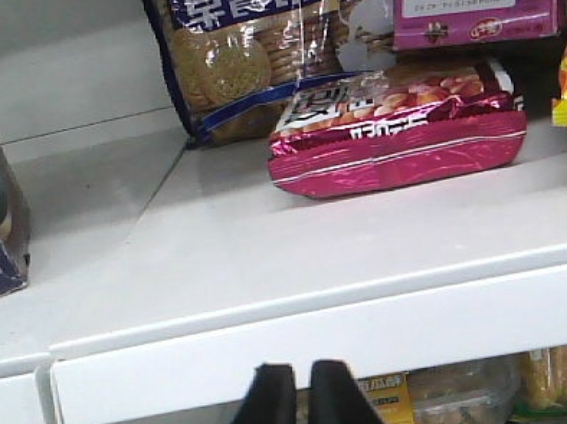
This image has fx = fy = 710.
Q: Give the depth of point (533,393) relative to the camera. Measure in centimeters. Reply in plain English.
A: Along the camera's viewing axis, point (533,393) is 59 cm out.
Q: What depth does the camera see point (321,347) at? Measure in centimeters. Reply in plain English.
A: Point (321,347) is at a depth of 27 cm.
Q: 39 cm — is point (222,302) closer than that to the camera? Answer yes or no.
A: Yes
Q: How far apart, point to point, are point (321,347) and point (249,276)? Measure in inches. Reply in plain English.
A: The distance from point (321,347) to point (249,276) is 2 in.
